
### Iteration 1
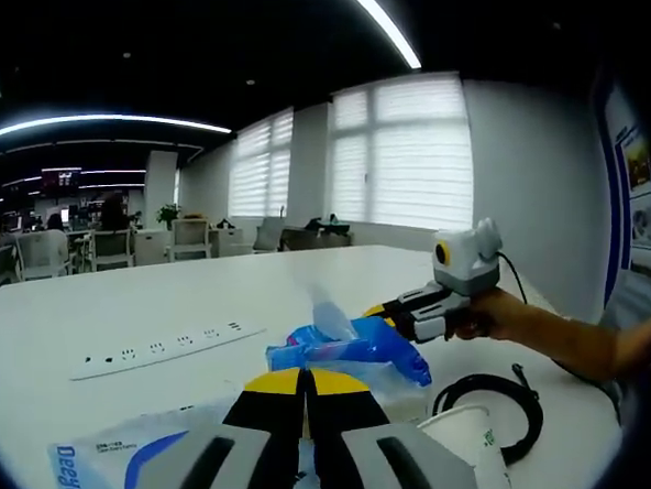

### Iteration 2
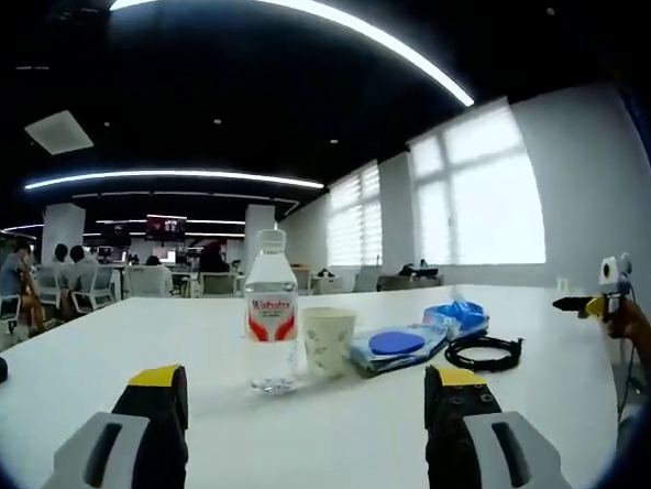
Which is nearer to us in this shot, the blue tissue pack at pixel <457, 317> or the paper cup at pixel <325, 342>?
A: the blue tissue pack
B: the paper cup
B
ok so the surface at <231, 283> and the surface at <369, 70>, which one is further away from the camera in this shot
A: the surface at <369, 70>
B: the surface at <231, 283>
B
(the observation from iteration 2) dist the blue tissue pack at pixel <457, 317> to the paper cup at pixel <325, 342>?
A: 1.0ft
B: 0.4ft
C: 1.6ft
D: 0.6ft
A
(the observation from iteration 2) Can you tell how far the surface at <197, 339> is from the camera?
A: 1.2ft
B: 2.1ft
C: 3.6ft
A
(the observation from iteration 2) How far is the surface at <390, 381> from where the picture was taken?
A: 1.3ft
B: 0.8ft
B
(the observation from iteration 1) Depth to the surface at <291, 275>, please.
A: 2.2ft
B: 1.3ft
A
